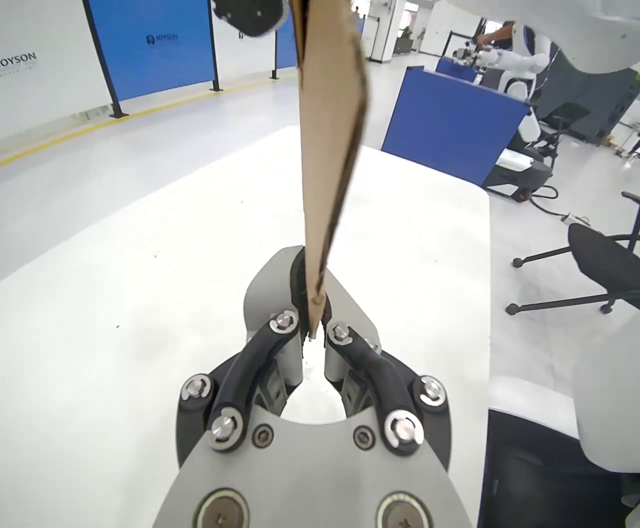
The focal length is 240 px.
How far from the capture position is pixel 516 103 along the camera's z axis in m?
1.036

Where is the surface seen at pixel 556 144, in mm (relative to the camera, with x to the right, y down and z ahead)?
(2795, -1441, 2484)

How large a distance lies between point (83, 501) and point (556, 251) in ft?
6.505

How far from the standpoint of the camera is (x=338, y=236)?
0.410m

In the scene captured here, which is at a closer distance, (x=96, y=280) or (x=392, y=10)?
(x=96, y=280)

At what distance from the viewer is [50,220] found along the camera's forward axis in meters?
1.226

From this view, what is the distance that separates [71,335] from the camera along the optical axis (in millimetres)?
245

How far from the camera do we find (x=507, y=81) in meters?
1.767

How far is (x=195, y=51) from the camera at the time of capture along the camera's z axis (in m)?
2.680

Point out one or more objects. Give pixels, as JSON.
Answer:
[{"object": "black office chair", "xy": [596, 270]}, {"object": "carton", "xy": [329, 149]}]

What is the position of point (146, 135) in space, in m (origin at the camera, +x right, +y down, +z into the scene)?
(-1.443, -1.176, 2.001)

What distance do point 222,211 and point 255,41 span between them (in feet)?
14.540

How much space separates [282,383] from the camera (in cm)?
9.1

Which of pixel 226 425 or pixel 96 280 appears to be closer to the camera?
pixel 226 425

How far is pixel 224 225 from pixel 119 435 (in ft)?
0.974

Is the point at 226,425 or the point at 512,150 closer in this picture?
the point at 226,425

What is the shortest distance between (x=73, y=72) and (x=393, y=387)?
3.198 m

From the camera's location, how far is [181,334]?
0.265 meters
